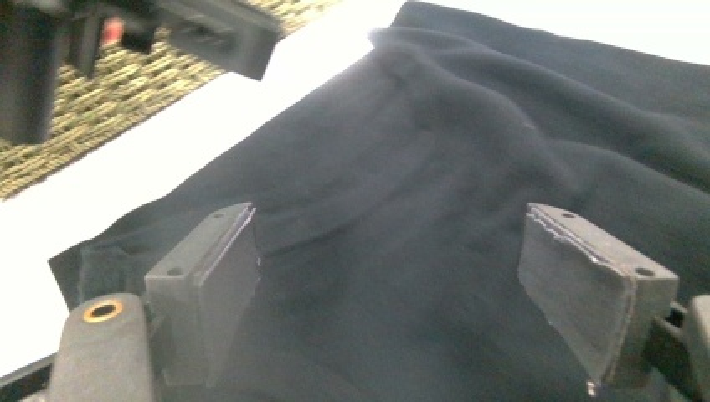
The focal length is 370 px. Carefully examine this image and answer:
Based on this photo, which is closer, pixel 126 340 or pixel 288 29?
pixel 126 340

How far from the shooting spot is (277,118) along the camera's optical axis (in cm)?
26.1

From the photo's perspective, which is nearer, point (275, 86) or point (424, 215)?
point (424, 215)

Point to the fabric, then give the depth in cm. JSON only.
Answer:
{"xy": [468, 151], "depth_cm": 20.7}

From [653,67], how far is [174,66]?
1.101 ft

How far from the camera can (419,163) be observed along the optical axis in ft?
0.68

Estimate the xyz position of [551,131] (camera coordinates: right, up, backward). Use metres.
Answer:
(0.112, 0.039, -0.206)

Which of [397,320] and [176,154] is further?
[176,154]

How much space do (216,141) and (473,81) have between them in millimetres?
183

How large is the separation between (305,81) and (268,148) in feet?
0.26

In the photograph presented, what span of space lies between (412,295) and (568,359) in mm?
60

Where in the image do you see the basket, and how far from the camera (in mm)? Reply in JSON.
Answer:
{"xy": [126, 92], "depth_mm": 270}

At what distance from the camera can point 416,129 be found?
8.93 inches

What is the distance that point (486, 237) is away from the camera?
0.552 feet

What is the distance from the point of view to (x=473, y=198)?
0.604 feet

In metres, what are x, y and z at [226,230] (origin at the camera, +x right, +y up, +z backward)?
(-0.031, -0.007, -0.089)

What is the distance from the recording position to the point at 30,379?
6.0cm

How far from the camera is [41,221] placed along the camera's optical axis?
227 mm

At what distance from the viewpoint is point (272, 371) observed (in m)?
0.15
